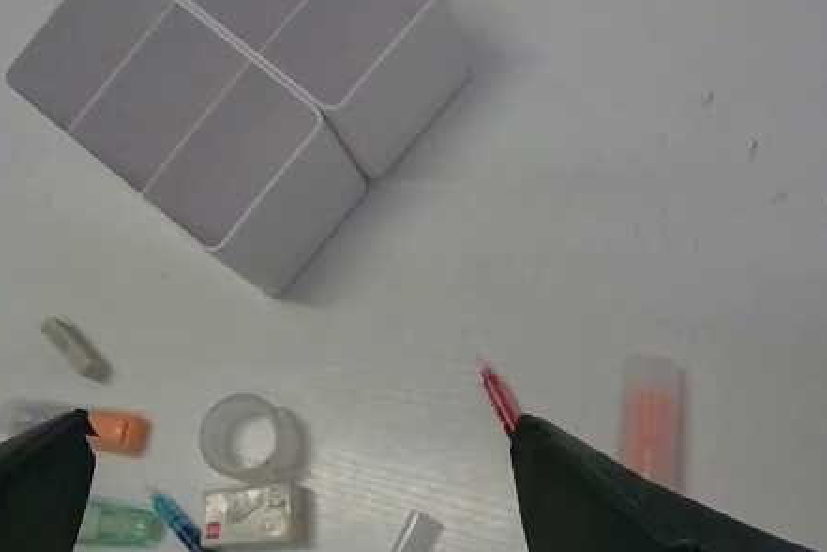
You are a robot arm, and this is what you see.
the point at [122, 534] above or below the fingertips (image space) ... Below.
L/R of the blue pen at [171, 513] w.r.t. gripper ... Left.
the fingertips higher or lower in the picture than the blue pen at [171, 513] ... Higher.
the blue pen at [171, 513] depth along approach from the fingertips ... 11.0 cm.
